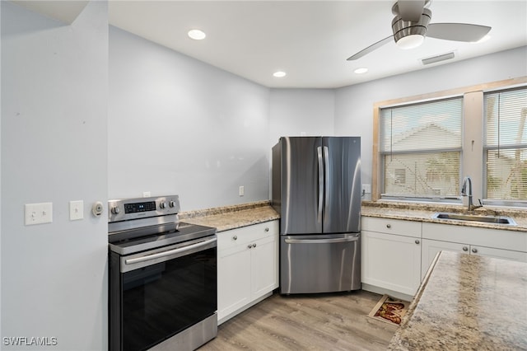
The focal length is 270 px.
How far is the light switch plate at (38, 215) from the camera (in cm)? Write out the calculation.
Endpoints: (24, 213), (52, 213)
Real span ~ 15.3 cm
Apparent span = 52 - 24 = 28 px
Distance from the camera = focal length * real span / apparent span = 270 * 15.3 / 28 = 147.5 cm
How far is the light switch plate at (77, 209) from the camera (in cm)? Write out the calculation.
Endpoints: (76, 200), (76, 220)
Real span ~ 11.6 cm
Apparent span = 220 - 200 = 20 px
Distance from the camera = focal length * real span / apparent span = 270 * 11.6 / 20 = 156.6 cm
